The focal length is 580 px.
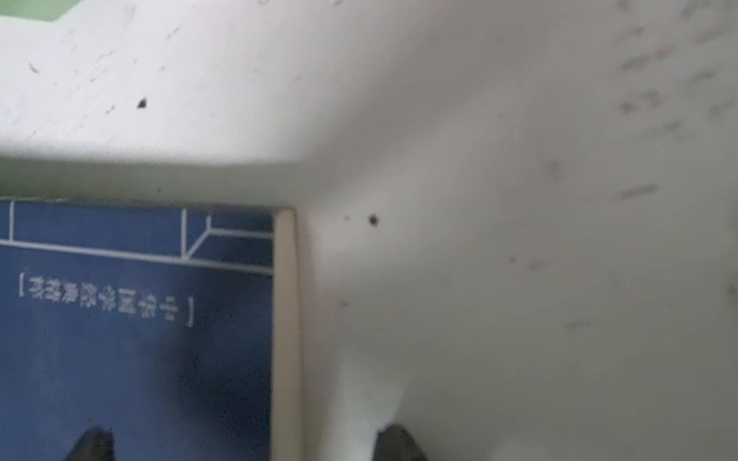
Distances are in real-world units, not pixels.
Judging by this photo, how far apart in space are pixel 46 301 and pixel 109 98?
0.043 meters

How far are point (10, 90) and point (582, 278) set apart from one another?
0.443 feet

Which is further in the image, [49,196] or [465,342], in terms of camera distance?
[49,196]

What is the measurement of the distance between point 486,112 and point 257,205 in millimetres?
44

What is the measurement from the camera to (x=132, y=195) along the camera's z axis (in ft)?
0.398

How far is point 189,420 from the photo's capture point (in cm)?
10.6

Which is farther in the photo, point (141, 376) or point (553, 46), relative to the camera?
point (141, 376)

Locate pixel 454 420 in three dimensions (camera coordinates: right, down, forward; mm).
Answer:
(12, 26, 101)

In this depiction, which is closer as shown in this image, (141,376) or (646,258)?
(646,258)

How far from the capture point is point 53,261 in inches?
4.56

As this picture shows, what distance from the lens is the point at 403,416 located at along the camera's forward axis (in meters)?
0.104

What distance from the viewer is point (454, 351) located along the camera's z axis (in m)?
0.099

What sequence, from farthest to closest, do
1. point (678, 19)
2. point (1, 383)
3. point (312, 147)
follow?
point (1, 383), point (312, 147), point (678, 19)

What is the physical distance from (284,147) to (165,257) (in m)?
0.030

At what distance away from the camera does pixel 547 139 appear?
0.289 ft

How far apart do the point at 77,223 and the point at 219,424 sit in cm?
4.8

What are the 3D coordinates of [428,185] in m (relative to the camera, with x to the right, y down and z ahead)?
(0.008, -0.007, 0.096)

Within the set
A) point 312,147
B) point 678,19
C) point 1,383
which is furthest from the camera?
point 1,383

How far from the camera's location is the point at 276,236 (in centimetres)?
10.0

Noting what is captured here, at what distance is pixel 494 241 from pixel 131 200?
0.076 metres

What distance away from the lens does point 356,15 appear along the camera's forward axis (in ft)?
0.311

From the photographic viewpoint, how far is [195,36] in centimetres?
10.7

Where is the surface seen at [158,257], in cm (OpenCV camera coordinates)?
(-4.0, 0.5, 10.7)
